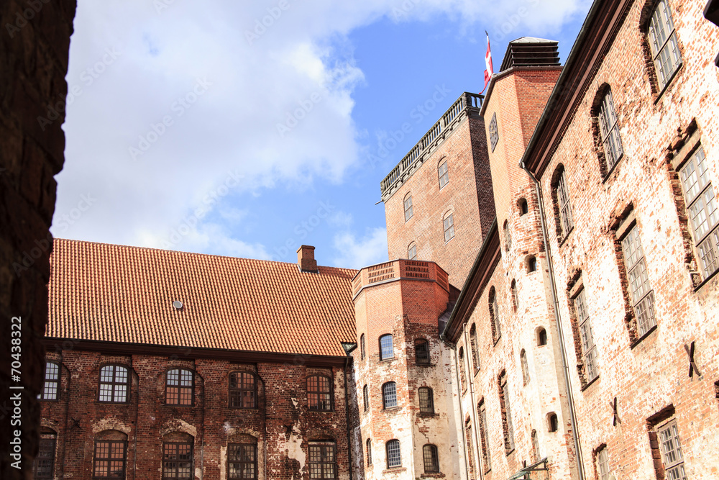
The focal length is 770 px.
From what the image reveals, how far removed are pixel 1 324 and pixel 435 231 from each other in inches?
1468

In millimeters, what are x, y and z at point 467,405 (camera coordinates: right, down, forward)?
(4045, 6181, 28609)

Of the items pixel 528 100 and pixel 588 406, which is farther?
pixel 528 100

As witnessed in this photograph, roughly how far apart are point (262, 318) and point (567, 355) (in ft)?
63.2

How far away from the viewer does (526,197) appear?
20172 millimetres

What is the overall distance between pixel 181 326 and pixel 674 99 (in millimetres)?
24563

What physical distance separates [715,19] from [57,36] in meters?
5.15

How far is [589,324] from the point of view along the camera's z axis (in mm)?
16469

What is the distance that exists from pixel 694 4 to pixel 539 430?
1113 centimetres

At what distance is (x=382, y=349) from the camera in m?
31.4

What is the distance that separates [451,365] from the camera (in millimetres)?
30891

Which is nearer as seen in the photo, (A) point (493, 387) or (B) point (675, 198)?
(B) point (675, 198)

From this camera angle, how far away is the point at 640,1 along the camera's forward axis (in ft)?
43.1

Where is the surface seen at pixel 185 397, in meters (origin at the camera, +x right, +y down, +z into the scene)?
(-6.90, 6.23, 30.30)

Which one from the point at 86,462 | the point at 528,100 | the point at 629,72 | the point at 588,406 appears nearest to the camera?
the point at 629,72

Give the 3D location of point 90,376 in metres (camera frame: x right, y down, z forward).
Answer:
(-10.21, 5.17, 29.11)

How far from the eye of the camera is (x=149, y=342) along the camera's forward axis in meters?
30.2

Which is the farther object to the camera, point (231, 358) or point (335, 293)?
point (335, 293)

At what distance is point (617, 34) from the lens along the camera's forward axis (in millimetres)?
14258

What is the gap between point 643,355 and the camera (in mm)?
12984

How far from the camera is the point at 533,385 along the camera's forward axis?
755 inches

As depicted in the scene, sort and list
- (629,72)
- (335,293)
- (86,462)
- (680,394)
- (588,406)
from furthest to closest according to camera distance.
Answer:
1. (335,293)
2. (86,462)
3. (588,406)
4. (629,72)
5. (680,394)

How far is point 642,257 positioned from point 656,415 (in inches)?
106
